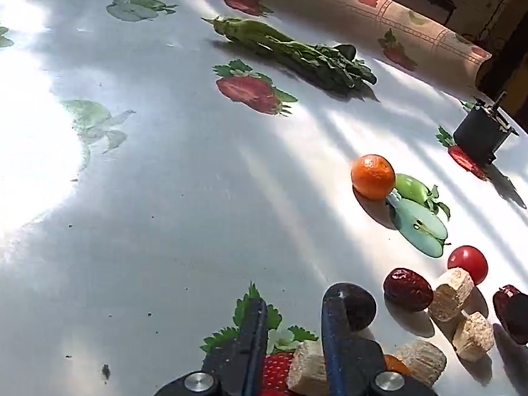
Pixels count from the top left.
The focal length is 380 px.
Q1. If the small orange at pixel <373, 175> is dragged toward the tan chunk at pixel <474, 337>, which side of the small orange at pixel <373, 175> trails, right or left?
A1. left

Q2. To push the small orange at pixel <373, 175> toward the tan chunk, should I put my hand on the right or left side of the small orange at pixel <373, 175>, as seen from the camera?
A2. left

